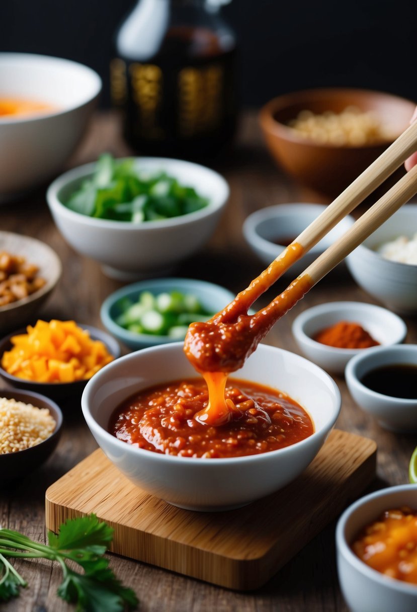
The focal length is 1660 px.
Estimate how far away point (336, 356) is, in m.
0.98
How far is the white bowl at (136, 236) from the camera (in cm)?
103.2
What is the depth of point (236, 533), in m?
0.81
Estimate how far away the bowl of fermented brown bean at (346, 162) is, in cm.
118.6
